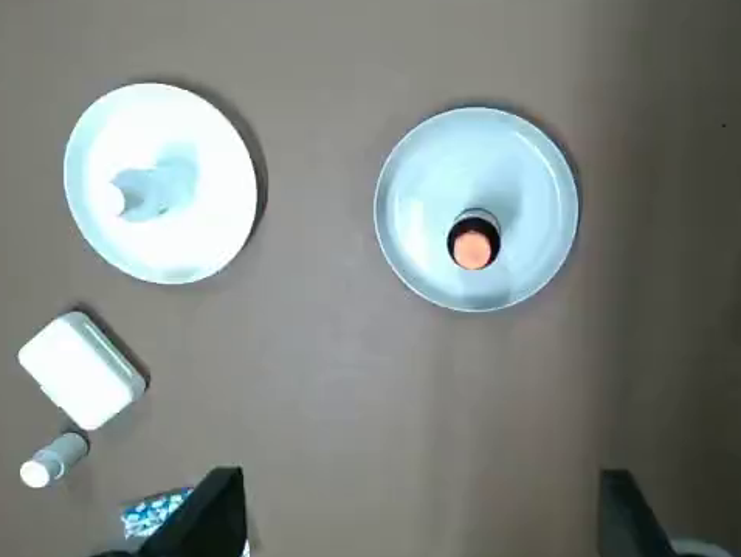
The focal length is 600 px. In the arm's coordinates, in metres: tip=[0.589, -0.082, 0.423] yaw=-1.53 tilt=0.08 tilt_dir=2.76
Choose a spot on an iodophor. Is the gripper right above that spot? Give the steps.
Iodophor: at (475, 241)
Where the gripper would land: (467, 266)
Offset right in the picture ≈ 0.007 m
Offset up in the picture ≈ 0.021 m
Picture right, in the arm's axes = (cos(yaw), sin(yaw)) = (cos(-1.53), sin(-1.53)) = (0.041, -0.999)
Picture up, in the arm's axes = (-sin(yaw), cos(yaw)) = (0.999, 0.041)
Move = offset right × picture right + offset up × picture up = 0.007 × (0.041, -0.999) + 0.021 × (0.999, 0.041) = (0.021, -0.006) m
Goal = tip + move = (0.589, -0.082) + (0.021, -0.006) = (0.610, -0.088) m
Length of the move = √(0.021² + (-0.006)²) = 0.022 m
Lined up (within 0.02 m)? 0.022 ≥ 0.02, so no
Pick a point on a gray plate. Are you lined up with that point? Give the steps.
Gray plate: at (534, 160)
Where the gripper would land: (467, 266)
Offset right in the picture ≈ 0.058 m
Offset up in the picture ≈ 0.082 m
Picture right, in the arm's axes = (cos(yaw), sin(yaw)) = (cos(-1.53), sin(-1.53)) = (0.041, -0.999)
Picture up, in the arm's axes = (-sin(yaw), cos(yaw)) = (0.999, 0.041)
Move = offset right × picture right + offset up × picture up = 0.058 × (0.041, -0.999) + 0.082 × (0.999, 0.041) = (0.084, -0.055) m
Goal = tip + move = (0.589, -0.082) + (0.084, -0.055) = (0.673, -0.137) m
Length of the move = √(0.084² + (-0.055)²) = 0.100 m
Lined up (within 0.02 m)? 0.100 ≥ 0.02, so no
